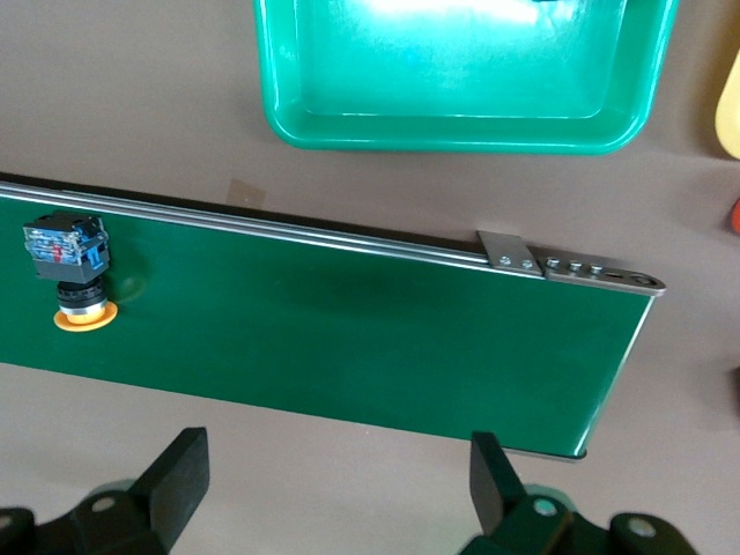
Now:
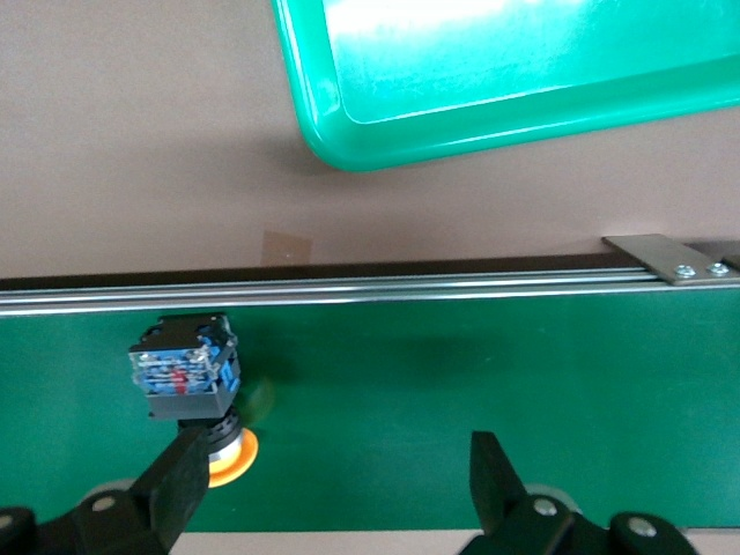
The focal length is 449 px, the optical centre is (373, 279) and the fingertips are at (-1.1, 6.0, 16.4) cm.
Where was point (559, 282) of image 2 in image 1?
[418, 252]
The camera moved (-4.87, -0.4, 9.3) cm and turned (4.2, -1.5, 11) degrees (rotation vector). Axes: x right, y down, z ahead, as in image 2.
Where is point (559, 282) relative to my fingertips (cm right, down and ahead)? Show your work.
Same point in image 1: (418, 252)
Lens distortion: small
With the camera's turn undone = (418, 252) rotated by (-4.2, 1.5, -11) degrees = (427, 276)
Parallax in x = 427 - 559 = -132 px
Pixels from centre = 427 - 373 = 54 px
Depth = (focal length * move right - pixels from centre * move ahead) / parallax = (449 * (-4.87) - 54 * 9.3) / (-132) = (-2186.63 - 502.2) / (-132) = -2688.83 / (-132) = 20.4 cm
Right of the camera = (x - centre x) * depth / focal length = (559 - 373) * 20.4 / 449 = 8.5 cm
Down from the camera = (y - centre y) * depth / focal length = (282 - 279) * 20.4 / 449 = 0.1 cm
Offset = (right, down, depth) - fingertips = (8.5, 0.1, 20.4) - (-1.1, 6.0, 16.4) = (9.6, -5.9, 4.0) cm
Between the fingers? no
